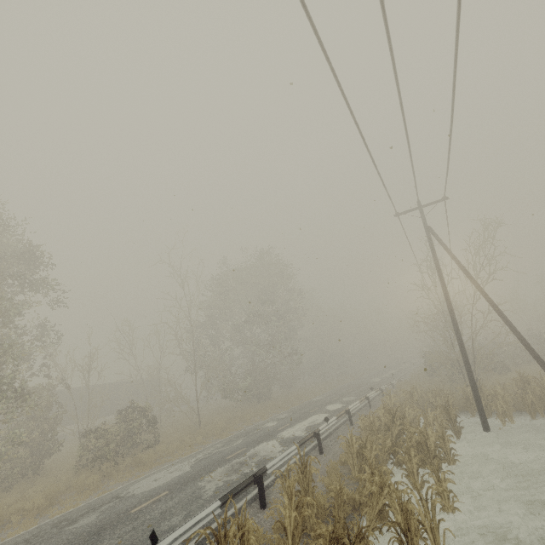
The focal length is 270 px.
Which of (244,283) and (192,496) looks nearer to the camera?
(192,496)

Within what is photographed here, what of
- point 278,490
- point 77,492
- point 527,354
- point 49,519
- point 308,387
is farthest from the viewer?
point 308,387

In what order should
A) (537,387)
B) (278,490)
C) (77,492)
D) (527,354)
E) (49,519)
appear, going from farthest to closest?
(527,354) → (537,387) → (77,492) → (49,519) → (278,490)

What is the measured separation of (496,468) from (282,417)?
49.1 ft

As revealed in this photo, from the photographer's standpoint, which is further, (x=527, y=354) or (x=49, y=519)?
(x=527, y=354)

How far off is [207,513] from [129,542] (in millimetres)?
2593

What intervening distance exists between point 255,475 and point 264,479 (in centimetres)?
198

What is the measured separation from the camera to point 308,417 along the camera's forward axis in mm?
20266

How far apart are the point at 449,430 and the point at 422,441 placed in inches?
232

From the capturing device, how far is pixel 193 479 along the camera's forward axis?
11734 mm

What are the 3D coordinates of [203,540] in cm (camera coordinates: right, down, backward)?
(-192, 740, -753)

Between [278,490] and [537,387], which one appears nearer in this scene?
[278,490]

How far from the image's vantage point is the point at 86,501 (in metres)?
11.9

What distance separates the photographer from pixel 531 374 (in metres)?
22.5

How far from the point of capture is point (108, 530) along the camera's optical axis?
8.59 meters

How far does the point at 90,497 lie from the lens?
12391 mm

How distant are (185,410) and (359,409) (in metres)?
28.5

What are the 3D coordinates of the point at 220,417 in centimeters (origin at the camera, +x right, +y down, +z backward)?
(-522, 1472, -2762)

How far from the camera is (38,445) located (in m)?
17.0

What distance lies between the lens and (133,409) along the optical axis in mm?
19547

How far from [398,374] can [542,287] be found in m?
22.5

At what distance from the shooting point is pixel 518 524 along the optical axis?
7.11 m
